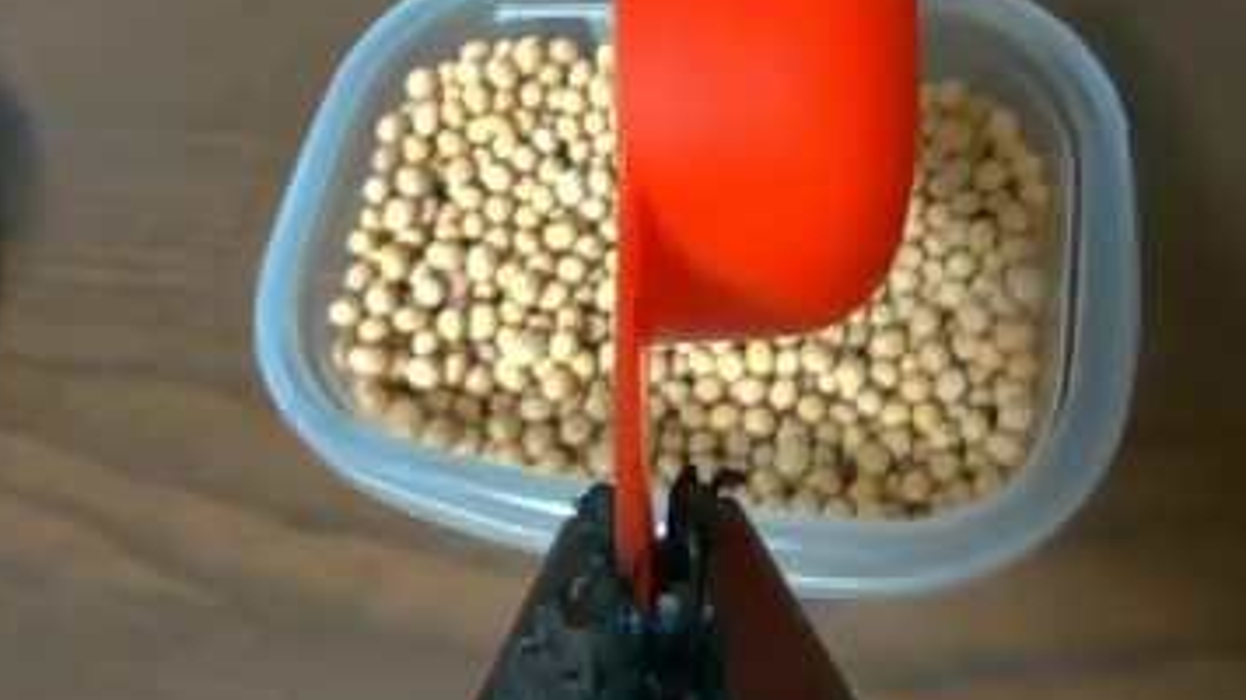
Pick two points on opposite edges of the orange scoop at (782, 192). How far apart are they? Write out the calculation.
Real size ≈ 2.7 cm
Edge pixels: (621, 192), (908, 192)
Size in pixels = 908 − 621 = 287 px
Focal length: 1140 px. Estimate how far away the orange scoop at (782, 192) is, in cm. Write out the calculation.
Depth = focal length × real size ÷ size in pixels = 1140 × 2.7 ÷ 287 = 10.7 cm
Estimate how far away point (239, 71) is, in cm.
35.4
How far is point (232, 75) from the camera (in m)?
0.354
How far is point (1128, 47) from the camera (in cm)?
29.1
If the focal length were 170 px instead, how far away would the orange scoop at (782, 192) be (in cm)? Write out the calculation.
Depth = focal length × real size ÷ size in pixels = 170 × 2.7 ÷ 287 = 1.6 cm
